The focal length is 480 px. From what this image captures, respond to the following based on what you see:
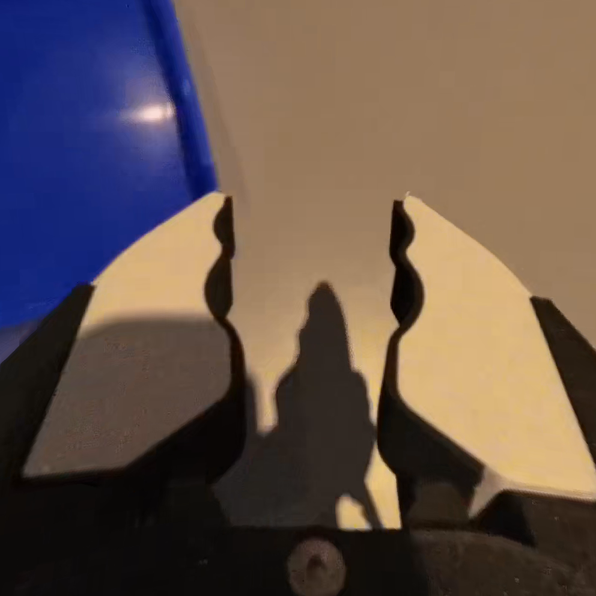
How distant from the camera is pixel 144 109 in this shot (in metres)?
0.28

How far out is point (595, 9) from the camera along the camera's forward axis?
0.30m

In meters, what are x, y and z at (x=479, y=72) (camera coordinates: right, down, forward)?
(0.117, -0.146, 0.288)

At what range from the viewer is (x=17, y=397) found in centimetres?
7.4

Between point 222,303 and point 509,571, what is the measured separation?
73 mm

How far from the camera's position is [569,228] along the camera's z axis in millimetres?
266

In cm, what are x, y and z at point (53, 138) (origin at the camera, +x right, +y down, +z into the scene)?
(-14.1, -9.5, 27.4)

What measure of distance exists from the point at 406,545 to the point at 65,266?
247 millimetres

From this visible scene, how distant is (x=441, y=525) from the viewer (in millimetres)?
59

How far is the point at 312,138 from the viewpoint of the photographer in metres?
0.28

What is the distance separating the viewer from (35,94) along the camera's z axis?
28.0cm

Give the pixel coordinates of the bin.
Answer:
[167, 28]

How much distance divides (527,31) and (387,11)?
9.5 cm

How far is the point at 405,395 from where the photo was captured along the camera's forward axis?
0.239 ft
